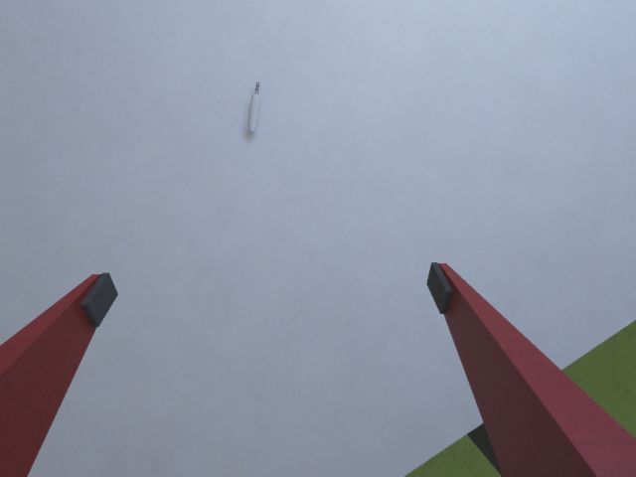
**Question:** Is the plug at 254,109 less than 6 inches out from the lens? Reply YES or NO.
**Answer:** NO

**Question:** Depth estimate for the spot at pixel 60,199, please. I need it in inches. Leave out the unit.
**Answer:** 13.9

**Question:** Report the depth value at the spot at pixel 503,279. I need it in inches. Leave out the unit.
**Answer:** 15.0

**Question:** How far back from the lens is the spot at pixel 505,293? I need it in inches. Leave out the unit.
**Answer:** 15.0

**Question:** How far does the spot at pixel 457,270 lie from the point of view of this shot? I need it in inches. Leave out the unit.
**Answer:** 14.8

